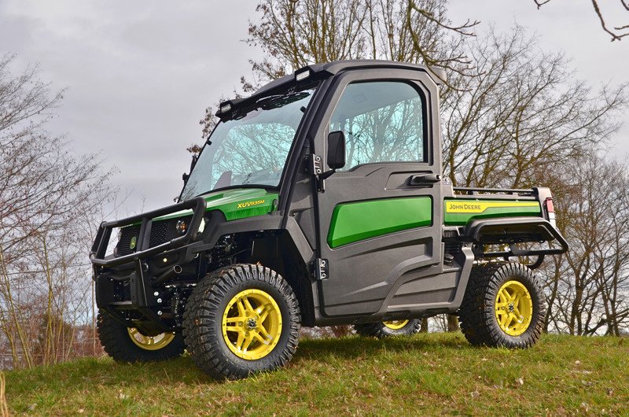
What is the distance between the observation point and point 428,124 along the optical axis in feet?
23.0

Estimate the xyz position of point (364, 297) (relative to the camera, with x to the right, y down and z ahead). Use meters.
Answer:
(0.47, 0.83, 6.29)

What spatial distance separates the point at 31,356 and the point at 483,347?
384 inches

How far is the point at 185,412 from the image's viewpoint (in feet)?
16.0

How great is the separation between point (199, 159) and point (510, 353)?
156 inches

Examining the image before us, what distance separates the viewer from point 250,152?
22.1ft

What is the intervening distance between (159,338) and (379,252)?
277 centimetres

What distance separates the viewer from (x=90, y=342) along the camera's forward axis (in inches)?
601

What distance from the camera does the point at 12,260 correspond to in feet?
40.4

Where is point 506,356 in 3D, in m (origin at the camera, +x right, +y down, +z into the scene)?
(2.00, 1.54, 6.96)

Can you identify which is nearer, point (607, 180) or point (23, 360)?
point (23, 360)

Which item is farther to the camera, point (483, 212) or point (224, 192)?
point (483, 212)

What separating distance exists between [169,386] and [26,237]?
26.1ft

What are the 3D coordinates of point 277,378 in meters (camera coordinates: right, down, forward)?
(-0.31, 1.42, 5.61)

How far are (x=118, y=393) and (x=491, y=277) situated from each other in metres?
4.23

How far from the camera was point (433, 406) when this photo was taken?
514 cm

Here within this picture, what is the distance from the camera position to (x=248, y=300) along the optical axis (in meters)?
5.85

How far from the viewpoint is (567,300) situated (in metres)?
22.7

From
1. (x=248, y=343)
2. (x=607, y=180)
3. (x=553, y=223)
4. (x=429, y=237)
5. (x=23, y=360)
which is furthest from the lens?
(x=607, y=180)

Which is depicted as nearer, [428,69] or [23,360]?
[428,69]

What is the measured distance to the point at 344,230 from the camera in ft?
20.2

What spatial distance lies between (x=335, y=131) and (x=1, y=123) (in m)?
9.25

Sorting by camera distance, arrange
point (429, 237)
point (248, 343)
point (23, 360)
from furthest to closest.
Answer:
point (23, 360) → point (429, 237) → point (248, 343)
